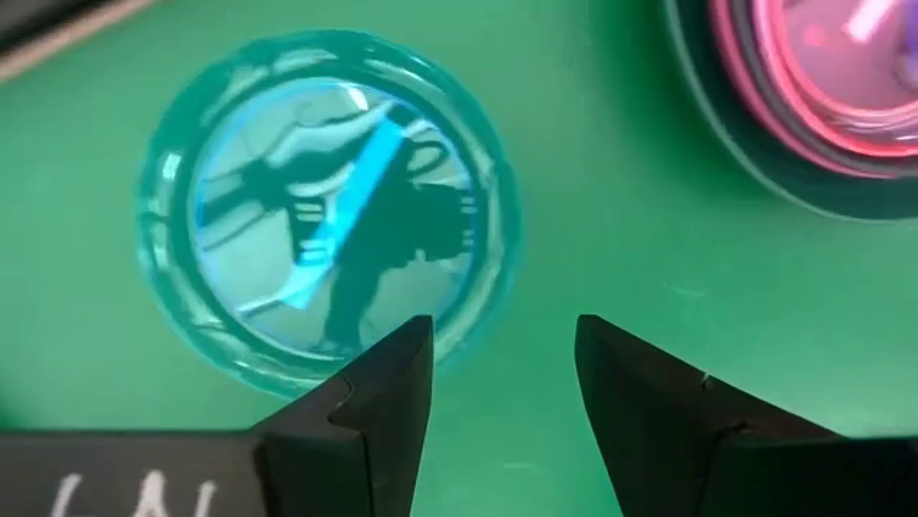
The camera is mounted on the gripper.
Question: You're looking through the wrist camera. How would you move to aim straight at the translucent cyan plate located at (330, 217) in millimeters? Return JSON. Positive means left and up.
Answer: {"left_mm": 68, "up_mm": 5}

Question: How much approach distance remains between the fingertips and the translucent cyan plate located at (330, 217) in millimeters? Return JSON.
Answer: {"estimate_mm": 100}

